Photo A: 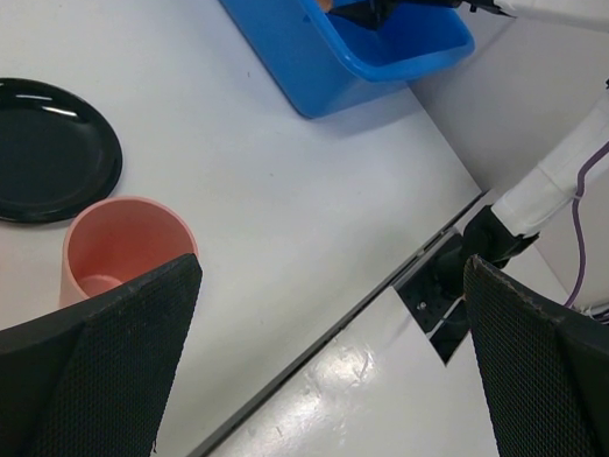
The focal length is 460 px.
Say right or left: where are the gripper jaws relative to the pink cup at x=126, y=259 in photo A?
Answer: Right.
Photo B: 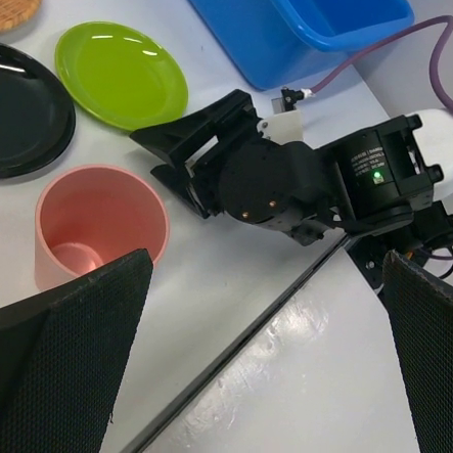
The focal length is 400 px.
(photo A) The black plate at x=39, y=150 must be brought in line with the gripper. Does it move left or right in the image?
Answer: Right.
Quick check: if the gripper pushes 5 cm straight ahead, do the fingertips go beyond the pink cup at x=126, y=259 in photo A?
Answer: No.
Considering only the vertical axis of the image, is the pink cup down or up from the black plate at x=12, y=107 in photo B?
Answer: Down.
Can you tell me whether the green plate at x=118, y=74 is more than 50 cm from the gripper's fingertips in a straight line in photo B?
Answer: No.
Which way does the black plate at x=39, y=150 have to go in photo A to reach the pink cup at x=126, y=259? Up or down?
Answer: Down.
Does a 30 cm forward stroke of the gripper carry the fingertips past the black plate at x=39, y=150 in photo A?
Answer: Yes.
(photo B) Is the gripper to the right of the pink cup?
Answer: Yes.
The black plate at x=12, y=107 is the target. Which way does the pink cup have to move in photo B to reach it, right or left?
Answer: Left.
